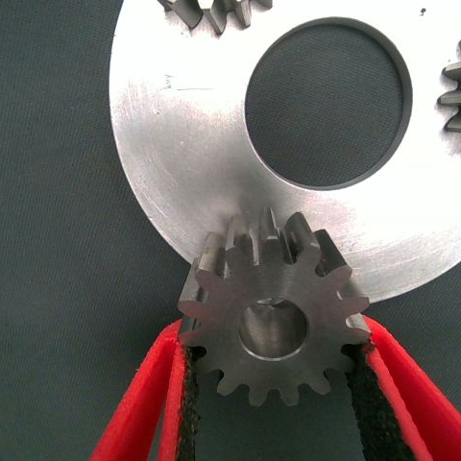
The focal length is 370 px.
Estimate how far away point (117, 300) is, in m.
0.145
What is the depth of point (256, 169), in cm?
12.1
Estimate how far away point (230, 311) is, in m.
0.078
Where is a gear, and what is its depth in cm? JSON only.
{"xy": [270, 317], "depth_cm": 9.4}
